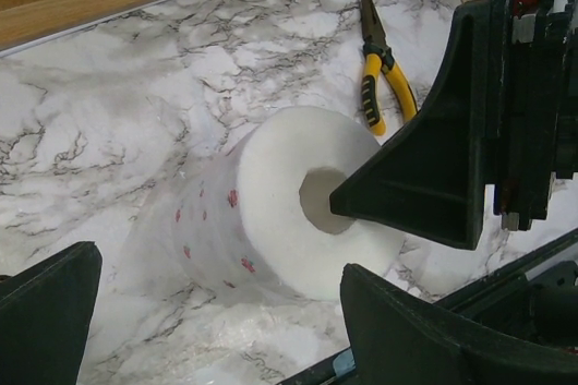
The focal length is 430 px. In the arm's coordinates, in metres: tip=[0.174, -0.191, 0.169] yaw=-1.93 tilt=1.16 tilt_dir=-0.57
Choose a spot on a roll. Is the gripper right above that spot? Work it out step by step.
Roll: at (262, 205)
Spot straight below the gripper: (123, 298)
Gap right in the image ≈ 0.043 m
Gap up in the image ≈ 0.041 m
Image right, in the arm's axes = (cos(yaw), sin(yaw)) = (cos(-1.93), sin(-1.93)) = (-0.352, -0.936)
Image up, in the arm's axes = (-sin(yaw), cos(yaw)) = (0.936, -0.352)
Move = gap right × image right + gap up × image up = 0.043 × (-0.352, -0.936) + 0.041 × (0.936, -0.352) = (0.023, -0.055) m
Target = tip + move = (0.174, -0.191) + (0.023, -0.055) = (0.197, -0.246) m
Length of the move = √(0.023² + (-0.055)²) = 0.060 m
Lined up (within 0.02 m)? 0.060 ≥ 0.02, so no
